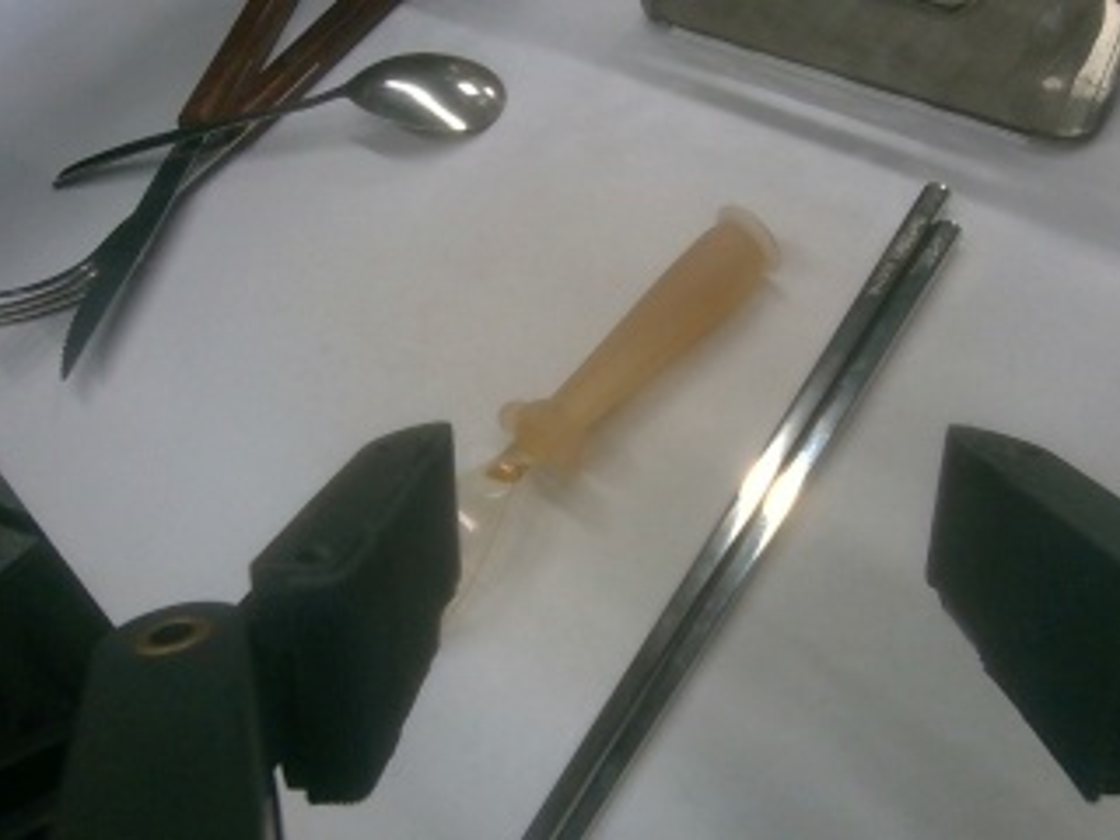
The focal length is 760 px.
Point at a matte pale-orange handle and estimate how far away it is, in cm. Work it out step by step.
Position in the image: (712, 278)
Endpoints: (511, 461), (766, 232)
Apparent size = √((766 - 511)² + (461 - 232)²) = 343 px
Physical size ≈ 8.8 cm
Distance from the camera = focal length · physical size / apparent size = 760 · 8.8 / 343 = 19.5 cm
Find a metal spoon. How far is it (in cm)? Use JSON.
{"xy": [432, 92], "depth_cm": 25.5}
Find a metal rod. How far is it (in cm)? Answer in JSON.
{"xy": [859, 341], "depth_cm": 18.4}
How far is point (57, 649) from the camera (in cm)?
28.6
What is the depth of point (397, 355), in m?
0.214
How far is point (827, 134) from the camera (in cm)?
21.9
